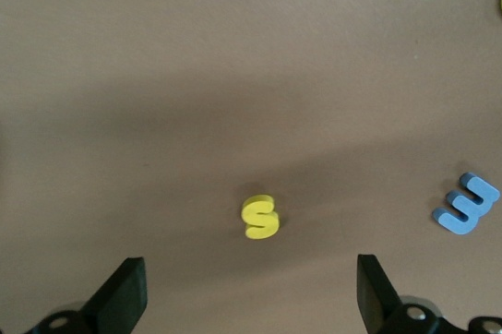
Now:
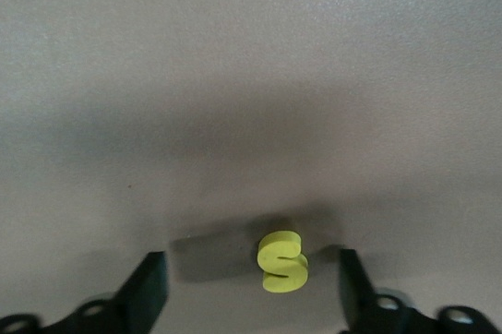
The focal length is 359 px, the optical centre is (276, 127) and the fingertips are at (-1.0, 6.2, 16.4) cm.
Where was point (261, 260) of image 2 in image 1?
[244, 215]
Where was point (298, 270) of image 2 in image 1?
[272, 222]
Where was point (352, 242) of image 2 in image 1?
[311, 200]
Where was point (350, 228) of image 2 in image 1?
[309, 189]
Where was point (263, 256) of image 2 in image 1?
[246, 213]
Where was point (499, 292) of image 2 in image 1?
[413, 234]
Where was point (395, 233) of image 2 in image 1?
[341, 194]
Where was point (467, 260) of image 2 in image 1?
[391, 212]
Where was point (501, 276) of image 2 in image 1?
[414, 222]
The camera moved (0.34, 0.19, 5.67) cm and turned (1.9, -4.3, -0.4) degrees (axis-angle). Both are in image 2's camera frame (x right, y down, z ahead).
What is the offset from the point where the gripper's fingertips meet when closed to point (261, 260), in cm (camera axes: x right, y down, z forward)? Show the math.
Match in image 1: (244, 215)
Lens distortion: small
With the camera's turn undone = (244, 215) rotated by (-1.9, 4.3, 0.4) degrees = (270, 227)
Disparity in y = 227 - 260 = -33 px
Pixels from centre = 227 - 127 = 100 px
Depth = (focal length * move down - pixels from centre * move ahead) / disparity = (359 * 0.19 - 100 * 5.67) / (-33) = (68.21 - 567) / (-33) = -498.79 / (-33) = 15.1 cm
Right of the camera = (x - centre x) * depth / focal length = (261 - 276) * 15.1 / 359 = -0.6 cm
Down from the camera = (y - centre y) * depth / focal length = (260 - 127) * 15.1 / 359 = 5.6 cm
Offset = (right, down, depth) - fingertips = (-0.6, 5.6, 15.1) - (-1.0, 6.2, 16.4) = (0.4, -0.6, -1.3) cm
Would the fingertips close on that exact spot? yes
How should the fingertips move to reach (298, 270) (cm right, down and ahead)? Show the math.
Match in image 1: (272, 222)
Lens distortion: small
With the camera's turn undone = (272, 222) rotated by (-1.9, 4.3, 0.4) degrees = (298, 235)
Disparity in y = 235 - 270 = -35 px
Pixels from centre = 235 - 127 = 108 px
Depth = (focal length * move down - pixels from centre * move ahead) / disparity = (359 * 0.19 - 108 * 5.67) / (-35) = (68.21 - 612.36) / (-35) = -544.15 / (-35) = 15.5 cm
Right of the camera = (x - centre x) * depth / focal length = (298 - 276) * 15.5 / 359 = 0.9 cm
Down from the camera = (y - centre y) * depth / focal length = (270 - 127) * 15.5 / 359 = 6.2 cm
Offset = (right, down, depth) - fingertips = (0.9, 6.2, 15.5) - (-1.0, 6.2, 16.4) = (1.9, 0.0, -0.9) cm
Would the fingertips close on that exact spot? maybe
